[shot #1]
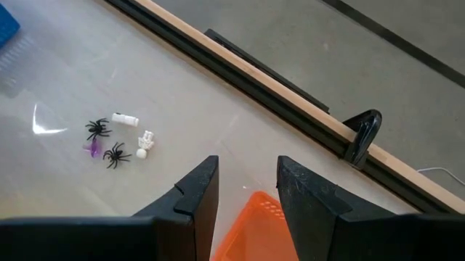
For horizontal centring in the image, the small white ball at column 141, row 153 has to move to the right.
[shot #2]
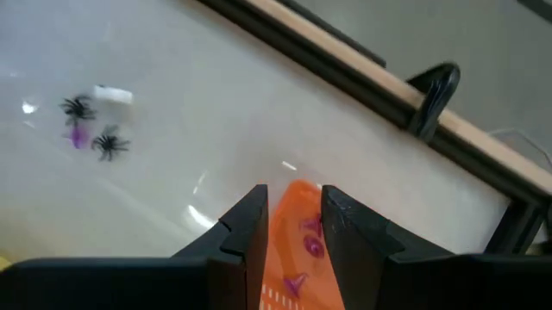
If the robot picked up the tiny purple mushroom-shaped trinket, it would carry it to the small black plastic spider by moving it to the left in the frame.
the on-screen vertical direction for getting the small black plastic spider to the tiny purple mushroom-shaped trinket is down
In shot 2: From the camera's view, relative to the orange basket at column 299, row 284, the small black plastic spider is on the left.
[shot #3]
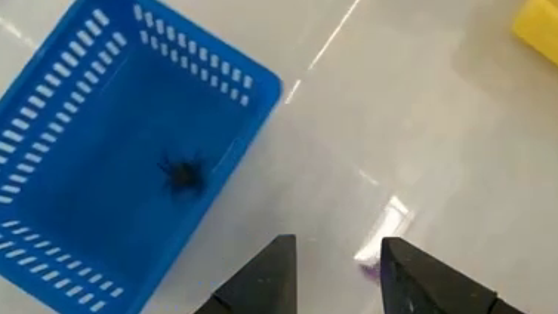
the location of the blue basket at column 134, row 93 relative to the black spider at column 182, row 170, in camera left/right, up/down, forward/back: 30 millimeters to the left, 47 millimeters up and 3 millimeters forward
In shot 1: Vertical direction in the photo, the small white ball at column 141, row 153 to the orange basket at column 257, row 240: down.
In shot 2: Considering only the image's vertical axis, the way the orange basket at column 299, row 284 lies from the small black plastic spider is down.
